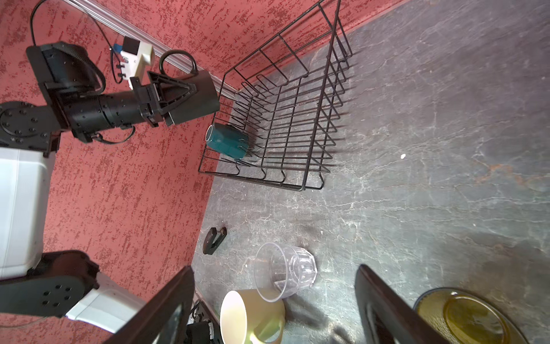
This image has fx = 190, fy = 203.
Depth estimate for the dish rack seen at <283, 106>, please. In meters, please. 0.556 m.
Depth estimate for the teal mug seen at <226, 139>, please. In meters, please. 0.553 m.
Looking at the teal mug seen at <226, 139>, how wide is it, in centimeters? 7.9 cm.
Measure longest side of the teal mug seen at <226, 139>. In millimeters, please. 124 mm.
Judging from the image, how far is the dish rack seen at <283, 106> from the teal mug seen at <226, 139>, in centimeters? 18.6 cm.
